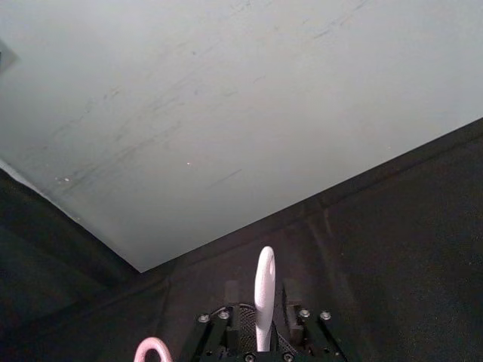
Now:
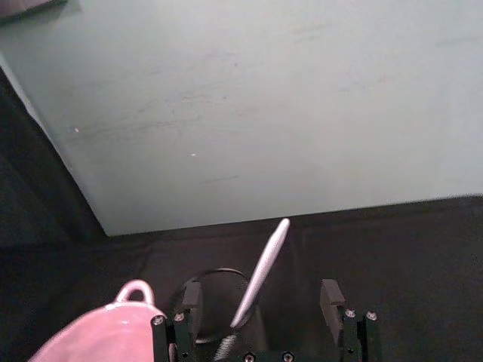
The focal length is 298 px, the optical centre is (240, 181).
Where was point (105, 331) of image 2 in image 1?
out of view
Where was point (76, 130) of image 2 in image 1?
[66, 179]
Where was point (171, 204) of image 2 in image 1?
[187, 219]
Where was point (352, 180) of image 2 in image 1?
[364, 130]
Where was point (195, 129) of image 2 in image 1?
[180, 136]
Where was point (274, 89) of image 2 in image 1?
[244, 64]
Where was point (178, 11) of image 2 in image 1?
[112, 19]
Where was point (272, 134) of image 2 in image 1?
[260, 113]
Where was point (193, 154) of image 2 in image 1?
[188, 163]
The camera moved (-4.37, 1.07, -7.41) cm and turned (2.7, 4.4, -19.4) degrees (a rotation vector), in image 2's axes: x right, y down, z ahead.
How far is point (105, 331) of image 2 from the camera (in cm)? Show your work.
In image 1: out of view, so can't triangulate
Depth ~ 36.0 cm
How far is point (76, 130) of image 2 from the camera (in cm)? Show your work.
In image 1: (66, 179)
Lens distortion: small
Corrected for the turn = (66, 179) rotated by (-2.7, -4.4, 19.4) degrees = (44, 129)
Parallax in x = 44 - 76 = -32 px
Pixels from centre = 44 - 240 = -196 px
Depth = (focal length * move right - pixels from centre * move ahead) / parallax = (298 * (-4.37) - (-196) * (-7.41)) / (-32) = (-1302.26 - 1452.36) / (-32) = -2754.62 / (-32) = 86.1 cm
